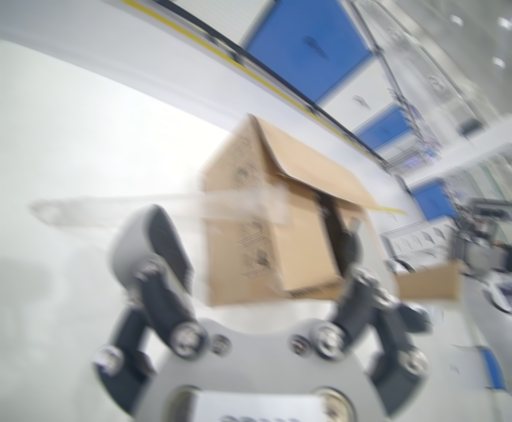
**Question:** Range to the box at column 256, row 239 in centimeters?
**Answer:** ~21.4 cm.

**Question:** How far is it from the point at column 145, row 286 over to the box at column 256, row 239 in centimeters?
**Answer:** ~14.6 cm.

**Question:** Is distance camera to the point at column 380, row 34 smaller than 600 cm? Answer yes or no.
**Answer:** Yes.

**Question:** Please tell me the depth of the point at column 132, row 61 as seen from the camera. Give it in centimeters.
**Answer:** ~113.7 cm.

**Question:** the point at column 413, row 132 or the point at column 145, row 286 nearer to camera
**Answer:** The point at column 145, row 286.

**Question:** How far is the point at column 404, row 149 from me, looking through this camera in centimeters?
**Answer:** ~444.6 cm.

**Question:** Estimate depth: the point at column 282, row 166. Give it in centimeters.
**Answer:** ~21.5 cm.

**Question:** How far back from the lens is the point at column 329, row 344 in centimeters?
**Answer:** ~5.8 cm.

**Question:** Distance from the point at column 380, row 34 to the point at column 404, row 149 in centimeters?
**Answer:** ~257.6 cm.

